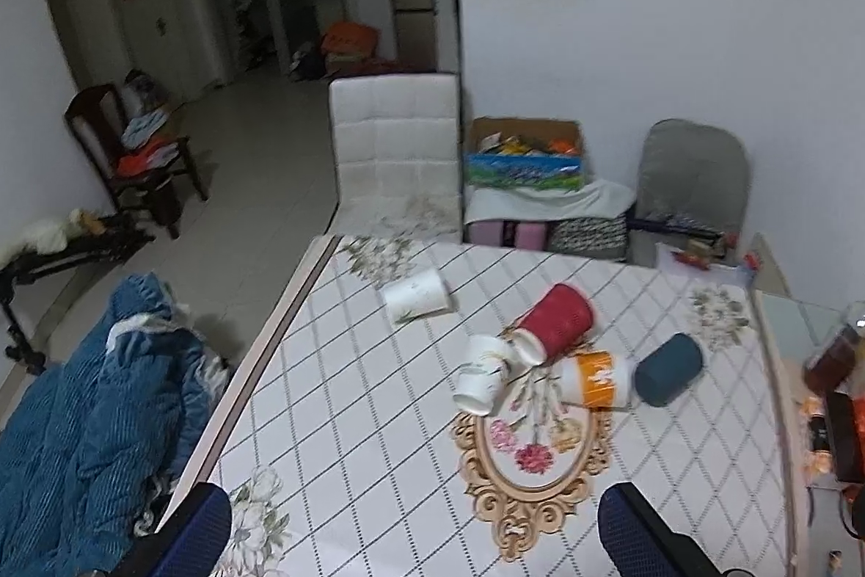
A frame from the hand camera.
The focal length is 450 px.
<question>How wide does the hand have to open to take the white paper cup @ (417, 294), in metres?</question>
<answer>My estimate is 0.069 m.</answer>
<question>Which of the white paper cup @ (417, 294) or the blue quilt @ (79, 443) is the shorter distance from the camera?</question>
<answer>The white paper cup is closer to the camera.</answer>
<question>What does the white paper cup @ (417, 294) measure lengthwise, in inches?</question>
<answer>Around 4.1 in, longest side.</answer>
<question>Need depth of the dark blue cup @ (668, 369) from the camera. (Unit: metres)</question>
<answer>0.561 m from the camera.</answer>
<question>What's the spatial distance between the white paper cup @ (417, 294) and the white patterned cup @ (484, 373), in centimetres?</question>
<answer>17.8 cm</answer>
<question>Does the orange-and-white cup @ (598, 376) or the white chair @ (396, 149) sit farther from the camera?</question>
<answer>Looks like the white chair.</answer>
